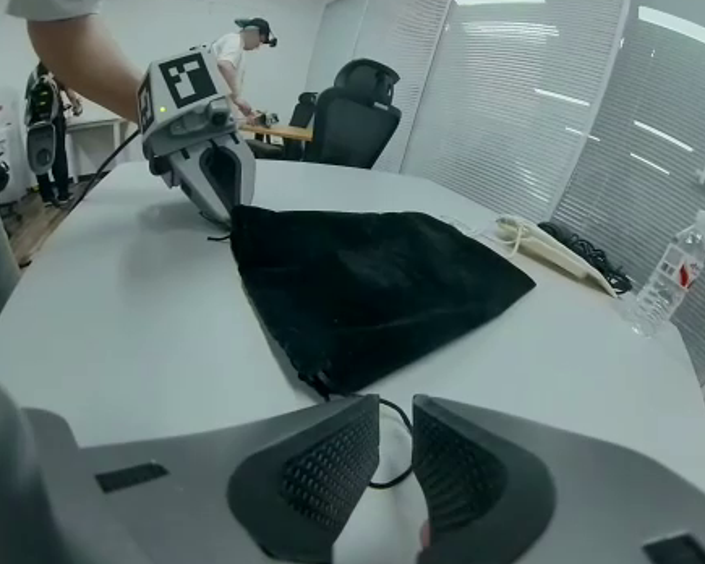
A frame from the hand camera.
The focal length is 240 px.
| the surface at (368, 177) z distance from camera | 68 cm |
| the surface at (543, 292) z distance from camera | 29 cm |
| the surface at (224, 393) z distance from camera | 13 cm |
| the surface at (294, 381) z distance from camera | 14 cm |
| the surface at (253, 120) z distance from camera | 153 cm |
| the surface at (461, 67) z distance from camera | 108 cm |
| lens-to-surface at (222, 357) distance | 15 cm |
